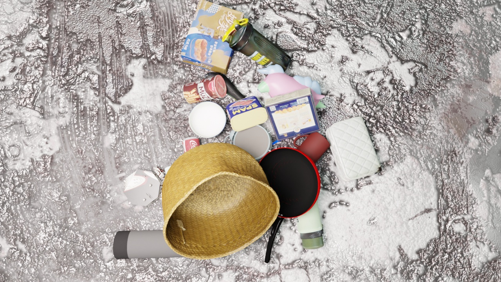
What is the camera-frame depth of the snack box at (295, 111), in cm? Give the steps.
Edges: (270, 121), (316, 108)
Physical size across the line of sight ≈ 14.8 cm
Size in pixels = √((316 − 270)² + (121 − 108)²) = 48 px
Focal length ≈ 360 px
Depth = focal length × physical size / size in pixels = 360 × 14.8 / 48 = 111.0 cm
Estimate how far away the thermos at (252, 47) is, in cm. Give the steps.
Edges: (233, 23), (286, 69)
Physical size across the line of sight ≈ 22.2 cm
Size in pixels = √((286 − 233)² + (69 − 23)²) = 70 px
Depth = focal length × physical size / size in pixels = 360 × 22.2 / 70 = 114.2 cm
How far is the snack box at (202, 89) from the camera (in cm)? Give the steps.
Edges: (183, 95), (225, 84)
Physical size across the line of sight ≈ 13.7 cm
Size in pixels = √((225 − 183)² + (95 − 84)²) = 43 px
Depth = focal length × physical size / size in pixels = 360 × 13.7 / 43 = 114.7 cm
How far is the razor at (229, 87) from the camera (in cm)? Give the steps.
Edges: (209, 72), (244, 97)
Physical size across the line of sight ≈ 14.2 cm
Size in pixels = √((244 − 209)² + (97 − 72)²) = 43 px
Depth = focal length × physical size / size in pixels = 360 × 14.2 / 43 = 118.9 cm
